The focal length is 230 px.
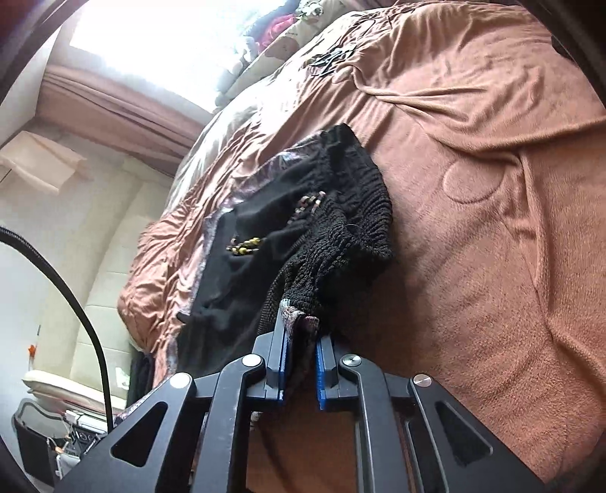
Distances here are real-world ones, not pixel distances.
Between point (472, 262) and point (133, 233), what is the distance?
5.415 feet

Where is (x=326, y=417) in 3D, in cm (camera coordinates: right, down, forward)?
(2.1, 12.8, 15.7)

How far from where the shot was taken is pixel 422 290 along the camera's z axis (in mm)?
152

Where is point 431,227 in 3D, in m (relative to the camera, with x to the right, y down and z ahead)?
(0.103, -0.024, 0.164)

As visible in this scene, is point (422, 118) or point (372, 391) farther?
point (422, 118)

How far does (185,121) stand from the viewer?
54.06 inches

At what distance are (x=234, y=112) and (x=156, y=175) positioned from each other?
1.115 metres

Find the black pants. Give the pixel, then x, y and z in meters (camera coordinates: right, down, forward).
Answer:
(299, 227), at (0.000, -0.030, 0.231)

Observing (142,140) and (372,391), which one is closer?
(372,391)

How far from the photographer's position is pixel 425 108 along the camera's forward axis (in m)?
0.207

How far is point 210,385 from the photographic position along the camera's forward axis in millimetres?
68

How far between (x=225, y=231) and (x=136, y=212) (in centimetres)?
133.2

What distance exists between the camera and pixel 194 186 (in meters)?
0.997

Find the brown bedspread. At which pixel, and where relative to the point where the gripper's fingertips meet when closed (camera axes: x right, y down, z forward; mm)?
(473,212), offset (128, -70, 9)

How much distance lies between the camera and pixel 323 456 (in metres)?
0.139

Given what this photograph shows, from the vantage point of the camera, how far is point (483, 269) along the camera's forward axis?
122 mm

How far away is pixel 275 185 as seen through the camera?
1.239 ft

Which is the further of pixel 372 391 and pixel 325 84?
pixel 325 84

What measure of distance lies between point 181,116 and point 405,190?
5.886ft
